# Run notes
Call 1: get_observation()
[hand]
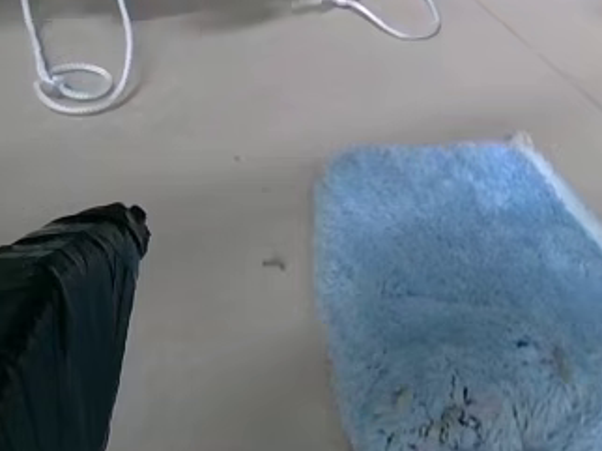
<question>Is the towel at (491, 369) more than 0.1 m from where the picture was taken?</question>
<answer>yes</answer>
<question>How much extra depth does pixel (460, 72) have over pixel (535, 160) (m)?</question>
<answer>0.067 m</answer>
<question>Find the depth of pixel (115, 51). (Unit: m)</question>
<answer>0.319 m</answer>
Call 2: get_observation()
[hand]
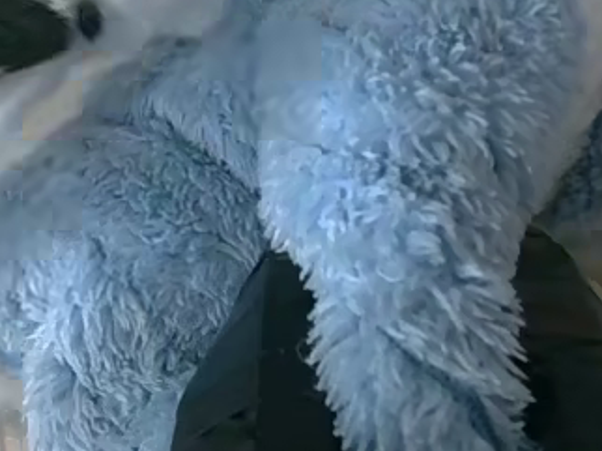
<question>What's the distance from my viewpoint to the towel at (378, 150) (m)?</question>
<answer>0.063 m</answer>
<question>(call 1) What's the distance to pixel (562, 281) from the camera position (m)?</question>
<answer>0.253 m</answer>
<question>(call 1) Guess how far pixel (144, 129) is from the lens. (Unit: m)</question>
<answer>0.291 m</answer>
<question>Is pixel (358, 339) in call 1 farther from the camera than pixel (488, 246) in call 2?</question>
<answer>yes</answer>
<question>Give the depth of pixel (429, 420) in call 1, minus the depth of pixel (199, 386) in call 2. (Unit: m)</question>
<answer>0.126 m</answer>
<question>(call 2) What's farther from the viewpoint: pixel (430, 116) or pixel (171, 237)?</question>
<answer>pixel (171, 237)</answer>
